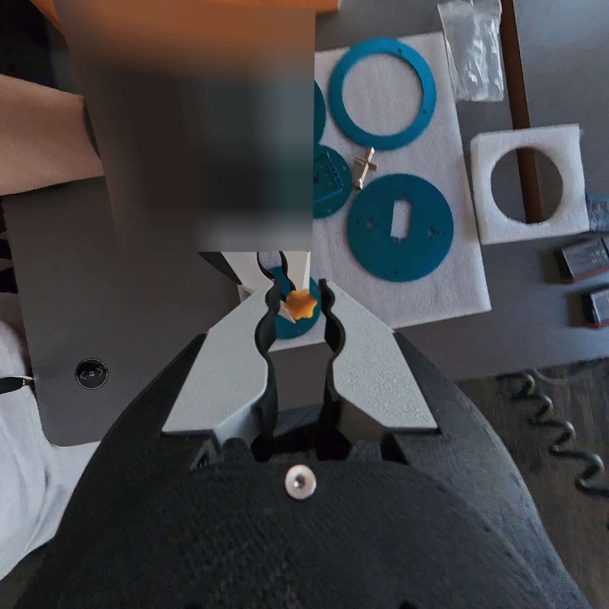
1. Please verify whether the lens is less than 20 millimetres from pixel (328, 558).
no
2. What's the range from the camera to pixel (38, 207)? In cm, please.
Looks like 28.0 centimetres.
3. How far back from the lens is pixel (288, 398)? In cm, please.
Estimated at 29.0 centimetres.
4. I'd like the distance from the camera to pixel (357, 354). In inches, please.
3.4 inches from the camera.
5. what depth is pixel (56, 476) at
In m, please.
Its depth is about 0.287 metres.
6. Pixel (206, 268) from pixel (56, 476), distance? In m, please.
Roughly 0.288 metres in a straight line.
